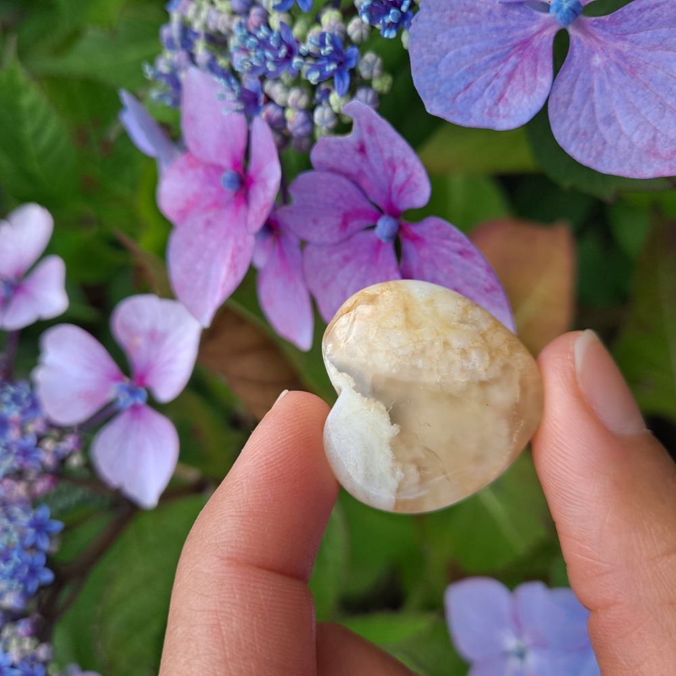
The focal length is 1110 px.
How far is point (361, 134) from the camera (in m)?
0.148
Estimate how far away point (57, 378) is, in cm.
18.5
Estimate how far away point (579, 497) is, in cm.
15.7
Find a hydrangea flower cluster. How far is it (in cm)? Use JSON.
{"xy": [120, 396], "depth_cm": 18.8}
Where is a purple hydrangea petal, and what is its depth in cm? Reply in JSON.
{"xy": [209, 259], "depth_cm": 16.0}
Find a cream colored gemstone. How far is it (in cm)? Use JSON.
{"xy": [424, 395], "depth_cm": 14.7}
